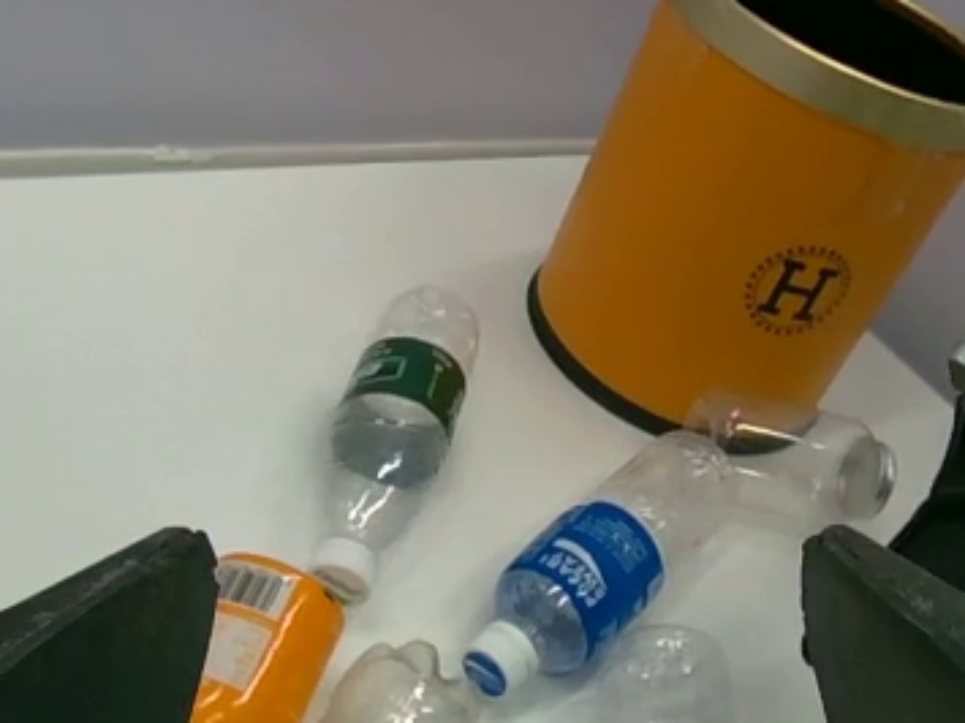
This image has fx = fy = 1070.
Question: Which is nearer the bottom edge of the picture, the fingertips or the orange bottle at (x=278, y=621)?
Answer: the orange bottle at (x=278, y=621)

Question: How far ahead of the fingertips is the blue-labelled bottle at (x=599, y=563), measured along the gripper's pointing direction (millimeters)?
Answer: 186 millimetres

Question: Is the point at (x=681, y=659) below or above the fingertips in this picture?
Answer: below

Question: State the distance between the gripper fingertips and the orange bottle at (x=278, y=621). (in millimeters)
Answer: 290 millimetres

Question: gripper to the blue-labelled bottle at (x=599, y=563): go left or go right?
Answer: right

